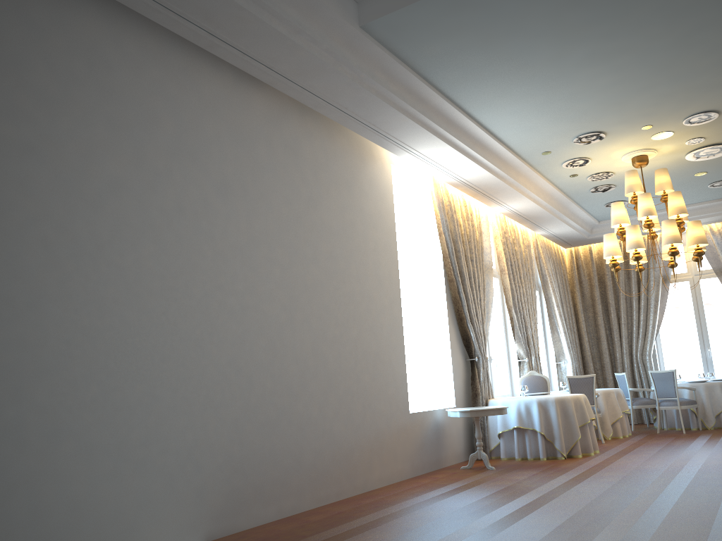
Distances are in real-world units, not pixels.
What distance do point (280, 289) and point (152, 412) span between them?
73.2 inches

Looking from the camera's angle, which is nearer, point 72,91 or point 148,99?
point 72,91

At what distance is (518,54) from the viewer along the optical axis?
6.32 meters

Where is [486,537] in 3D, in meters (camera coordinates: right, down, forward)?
(0.90, 1.91, 4.48)

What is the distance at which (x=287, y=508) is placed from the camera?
18.7ft

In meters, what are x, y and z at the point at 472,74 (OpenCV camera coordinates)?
(1.19, -2.09, 6.66)

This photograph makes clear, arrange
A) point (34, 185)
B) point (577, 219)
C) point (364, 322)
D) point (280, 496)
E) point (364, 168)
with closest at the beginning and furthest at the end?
point (34, 185), point (280, 496), point (364, 322), point (364, 168), point (577, 219)

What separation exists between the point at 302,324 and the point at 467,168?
150 inches

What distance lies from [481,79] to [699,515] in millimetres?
4619

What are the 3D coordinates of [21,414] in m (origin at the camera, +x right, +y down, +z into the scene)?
(-2.08, 0.88, 3.84)

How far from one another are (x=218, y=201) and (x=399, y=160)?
146 inches

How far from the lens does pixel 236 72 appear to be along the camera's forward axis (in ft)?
19.8

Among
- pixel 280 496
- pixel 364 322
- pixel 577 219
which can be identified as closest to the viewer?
pixel 280 496

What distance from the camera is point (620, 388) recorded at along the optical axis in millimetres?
12438

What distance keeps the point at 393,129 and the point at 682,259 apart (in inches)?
617

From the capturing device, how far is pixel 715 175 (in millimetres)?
10722

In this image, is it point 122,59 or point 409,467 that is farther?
point 409,467

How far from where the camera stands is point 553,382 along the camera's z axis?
1339cm

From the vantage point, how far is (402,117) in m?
7.00

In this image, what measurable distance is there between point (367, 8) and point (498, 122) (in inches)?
115

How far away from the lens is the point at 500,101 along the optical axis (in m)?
7.37

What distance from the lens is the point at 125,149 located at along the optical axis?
479 cm

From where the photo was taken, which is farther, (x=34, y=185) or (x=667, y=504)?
(x=667, y=504)
